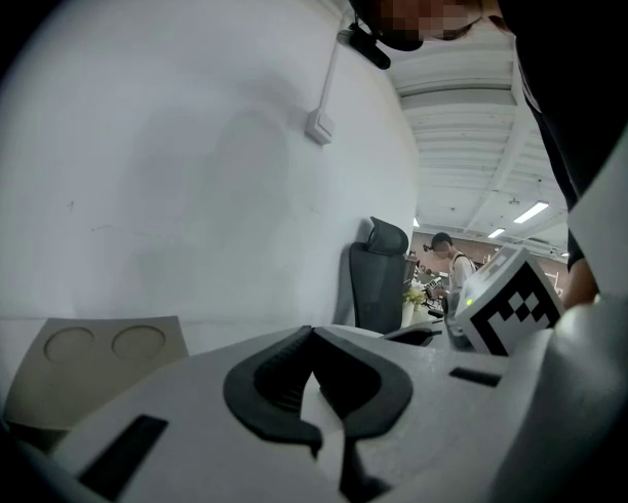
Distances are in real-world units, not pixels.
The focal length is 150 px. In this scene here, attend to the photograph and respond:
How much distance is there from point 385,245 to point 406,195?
116.1 centimetres

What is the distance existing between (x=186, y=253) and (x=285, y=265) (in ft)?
0.881

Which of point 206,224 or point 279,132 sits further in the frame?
point 279,132

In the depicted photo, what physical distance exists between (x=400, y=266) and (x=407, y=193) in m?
1.098

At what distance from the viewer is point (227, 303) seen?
1.127 ft

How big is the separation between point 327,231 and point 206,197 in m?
0.417

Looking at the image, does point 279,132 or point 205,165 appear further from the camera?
point 279,132

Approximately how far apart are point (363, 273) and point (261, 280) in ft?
1.574

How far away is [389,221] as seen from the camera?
3.723 feet

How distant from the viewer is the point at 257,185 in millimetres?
356

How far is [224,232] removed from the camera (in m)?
0.320

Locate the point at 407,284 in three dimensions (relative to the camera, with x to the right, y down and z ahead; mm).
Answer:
(1091, 386, 1616)

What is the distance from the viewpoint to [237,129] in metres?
0.287

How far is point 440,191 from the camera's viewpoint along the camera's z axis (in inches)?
121.53

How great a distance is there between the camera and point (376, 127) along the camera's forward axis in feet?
2.542

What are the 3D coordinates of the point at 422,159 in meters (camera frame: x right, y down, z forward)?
(1.993, -1.705, 2.271)

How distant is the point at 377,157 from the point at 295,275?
0.858 metres

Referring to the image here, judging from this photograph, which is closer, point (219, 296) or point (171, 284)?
point (171, 284)

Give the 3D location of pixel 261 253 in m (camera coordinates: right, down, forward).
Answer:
(-0.140, 0.004, 0.397)

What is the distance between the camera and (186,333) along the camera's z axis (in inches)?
9.26

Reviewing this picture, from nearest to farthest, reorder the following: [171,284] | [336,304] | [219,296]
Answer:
1. [171,284]
2. [219,296]
3. [336,304]

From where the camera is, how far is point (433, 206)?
13.608ft

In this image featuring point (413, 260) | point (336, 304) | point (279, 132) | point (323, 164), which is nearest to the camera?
point (279, 132)
